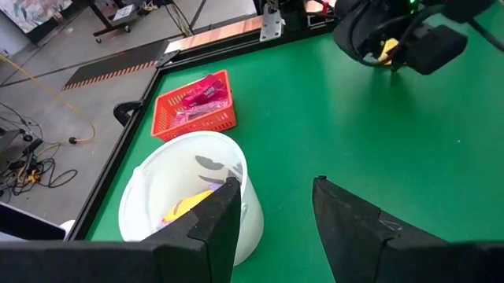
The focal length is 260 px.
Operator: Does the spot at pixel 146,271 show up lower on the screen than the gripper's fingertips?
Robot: Yes.
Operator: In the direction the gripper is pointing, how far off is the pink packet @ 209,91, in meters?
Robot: 0.392 meters.
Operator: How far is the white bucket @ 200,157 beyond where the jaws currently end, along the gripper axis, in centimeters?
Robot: 21.0 centimeters.
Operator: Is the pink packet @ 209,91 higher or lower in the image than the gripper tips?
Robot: Higher.
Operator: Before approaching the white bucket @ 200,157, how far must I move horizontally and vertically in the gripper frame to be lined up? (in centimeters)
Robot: Left: 8.1 centimeters, then down: 7.5 centimeters.
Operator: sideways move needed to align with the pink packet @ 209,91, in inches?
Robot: Left: 3.8 inches.
